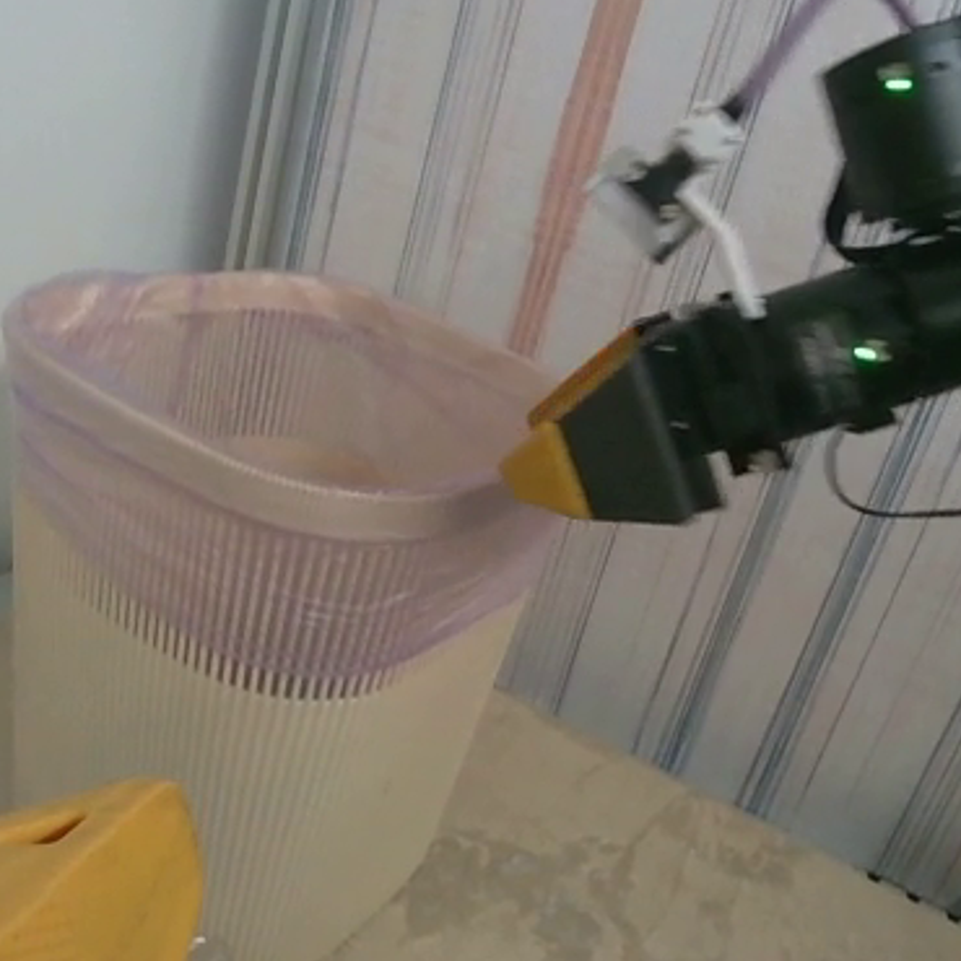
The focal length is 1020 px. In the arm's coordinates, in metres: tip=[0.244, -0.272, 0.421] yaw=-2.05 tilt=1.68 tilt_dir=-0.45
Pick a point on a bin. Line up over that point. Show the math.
Bin: at (216, 767)
Spot straight below the gripper: below the picture
Gap right in the picture ~ -0.094 m
Gap up in the picture ~ 0.287 m
Picture right, in the arm's axes = (cos(yaw), sin(yaw)) = (cos(-2.05), sin(-2.05)) = (-0.461, -0.887)
Picture up, in the arm's axes = (-sin(yaw), cos(yaw)) = (0.887, -0.461)
Move = gap right * picture right + gap up * picture up = -0.094 * (-0.461, -0.887) + 0.287 * (0.887, -0.461) = (0.298, -0.049) m
Target = tip + move = (0.244, -0.272) + (0.298, -0.049) = (0.542, -0.321) m
Length of the move = sqrt(0.298**2 + (-0.049)**2) = 0.302 m
Lined up to begin with (within 0.02 m)? 0.302 >= 0.02, so no
